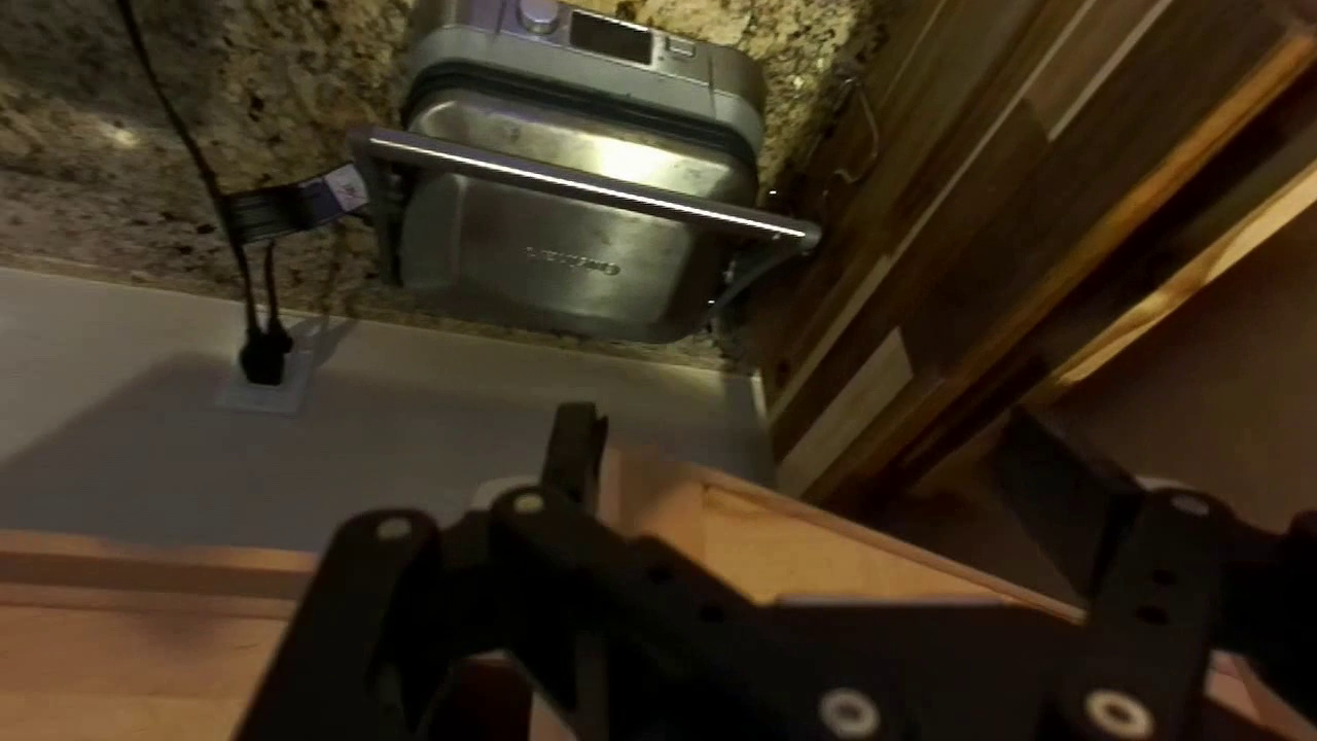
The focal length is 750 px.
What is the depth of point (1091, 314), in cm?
44.7
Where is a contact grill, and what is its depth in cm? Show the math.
Position in the image: (576, 247)
Endpoints: (354, 137), (758, 195)
Span in the image = √((758 - 354)² + (195 - 137)²) = 408 px
Real span ≈ 30.1 cm
Distance = focal length · real span / span in the image = 750 · 30.1 / 408 = 55.3 cm
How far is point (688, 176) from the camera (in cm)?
57.9
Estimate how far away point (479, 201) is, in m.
0.546
